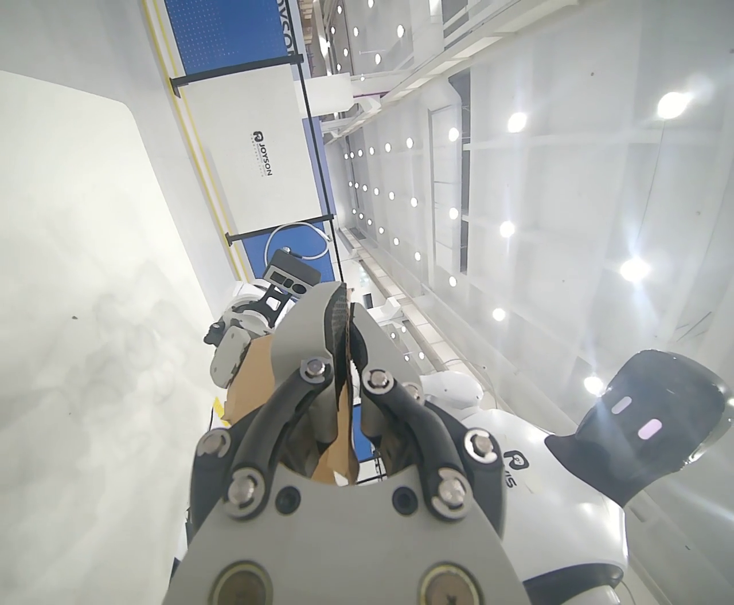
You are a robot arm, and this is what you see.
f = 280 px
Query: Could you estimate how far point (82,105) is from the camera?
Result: That's 0.35 m.
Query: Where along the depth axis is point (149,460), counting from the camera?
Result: Roughly 0.36 m from the viewpoint.
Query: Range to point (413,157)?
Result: I'd say 5.74 m.
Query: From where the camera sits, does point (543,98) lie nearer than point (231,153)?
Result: No
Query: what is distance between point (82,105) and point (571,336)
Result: Roughly 4.70 m in a straight line.
